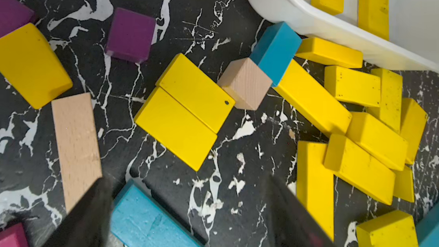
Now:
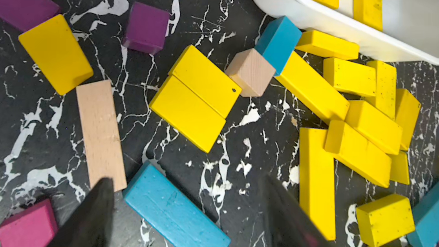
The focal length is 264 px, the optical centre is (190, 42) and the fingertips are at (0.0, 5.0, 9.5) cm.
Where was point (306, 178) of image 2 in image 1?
[303, 194]
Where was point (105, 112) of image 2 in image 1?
[84, 129]
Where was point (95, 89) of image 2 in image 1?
[73, 104]
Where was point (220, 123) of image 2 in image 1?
[211, 138]
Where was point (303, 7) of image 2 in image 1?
[302, 13]
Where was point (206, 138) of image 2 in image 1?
[195, 154]
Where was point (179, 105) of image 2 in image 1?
[166, 119]
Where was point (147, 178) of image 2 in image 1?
[129, 200]
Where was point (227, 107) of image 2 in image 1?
[219, 121]
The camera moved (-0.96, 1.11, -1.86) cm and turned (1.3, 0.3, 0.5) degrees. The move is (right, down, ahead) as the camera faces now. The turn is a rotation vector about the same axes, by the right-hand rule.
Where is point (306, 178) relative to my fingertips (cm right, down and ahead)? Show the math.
In image 1: (303, 194)
Lens distortion: small
Corrected for the turn = (303, 194) rotated by (-1.3, -0.3, -0.5) degrees = (304, 201)
Parallax in y = 201 - 178 = 23 px
Pixels from centre = 201 - 42 = 159 px
Depth = (focal length * move down - pixels from centre * move ahead) / parallax = (264 * 1.11 - 159 * (-1.86)) / 23 = (293.04 - (-295.74)) / 23 = 588.78 / 23 = 25.6 cm
Right of the camera ≈ 11.3 cm
Down from the camera ≈ 12.4 cm
Offset = (right, down, depth) - fingertips = (11.3, 12.4, 25.6) - (0.0, 5.0, 9.5) = (11.3, 7.4, 16.1) cm
Between the fingers? no
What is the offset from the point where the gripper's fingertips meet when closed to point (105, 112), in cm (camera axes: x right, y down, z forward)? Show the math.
In image 1: (84, 129)
Lens distortion: small
Corrected for the turn = (84, 129) rotated by (-1.3, -0.3, -0.5) degrees = (82, 137)
Parallax in y = 137 - 112 = 25 px
Pixels from centre = 137 - 42 = 95 px
Depth = (focal length * move down - pixels from centre * move ahead) / parallax = (264 * 1.11 - 95 * (-1.86)) / 25 = (293.04 - (-176.7)) / 25 = 469.74 / 25 = 18.8 cm
Right of the camera ≈ -6.0 cm
Down from the camera ≈ 4.7 cm
Offset = (right, down, depth) - fingertips = (-6.0, 4.7, 18.8) - (0.0, 5.0, 9.5) = (-6.0, -0.3, 9.3) cm
Between the fingers? no
